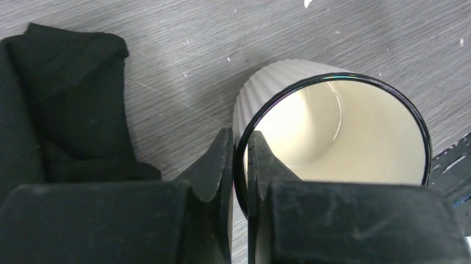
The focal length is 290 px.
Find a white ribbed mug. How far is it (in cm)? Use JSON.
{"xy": [341, 125], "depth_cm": 18.4}
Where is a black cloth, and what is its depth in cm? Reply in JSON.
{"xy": [43, 130], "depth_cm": 16.2}
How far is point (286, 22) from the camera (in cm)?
23.3
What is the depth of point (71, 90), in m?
0.16
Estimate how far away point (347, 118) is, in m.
0.18
